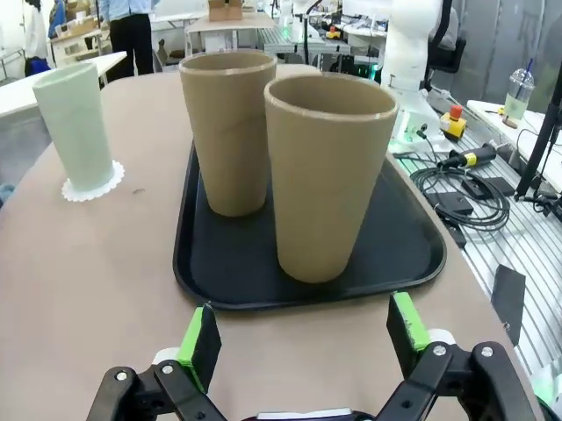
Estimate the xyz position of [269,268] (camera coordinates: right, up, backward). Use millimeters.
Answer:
(-13, -50, -280)

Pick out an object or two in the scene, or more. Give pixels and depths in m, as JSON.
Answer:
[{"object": "mint cup", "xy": [75, 123], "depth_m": 0.299}]

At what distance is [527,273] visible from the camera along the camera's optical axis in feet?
1.50

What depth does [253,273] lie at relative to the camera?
0.28 meters

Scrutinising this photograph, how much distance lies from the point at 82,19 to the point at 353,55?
10.955 feet

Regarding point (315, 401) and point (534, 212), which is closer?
point (315, 401)

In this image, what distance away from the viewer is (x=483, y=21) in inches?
103.54

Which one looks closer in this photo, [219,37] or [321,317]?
[321,317]

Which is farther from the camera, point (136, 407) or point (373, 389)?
point (373, 389)

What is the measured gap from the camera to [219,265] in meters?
0.28

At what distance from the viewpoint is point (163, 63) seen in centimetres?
378.1

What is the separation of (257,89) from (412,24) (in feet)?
1.81

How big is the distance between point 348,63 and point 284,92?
7.120ft

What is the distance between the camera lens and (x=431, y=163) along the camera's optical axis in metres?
0.71

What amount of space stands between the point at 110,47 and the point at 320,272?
370.4 cm

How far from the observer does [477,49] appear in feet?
9.56

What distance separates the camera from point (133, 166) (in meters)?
0.41

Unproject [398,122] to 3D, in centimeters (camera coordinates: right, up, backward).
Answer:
(29.2, 23.0, -74.7)
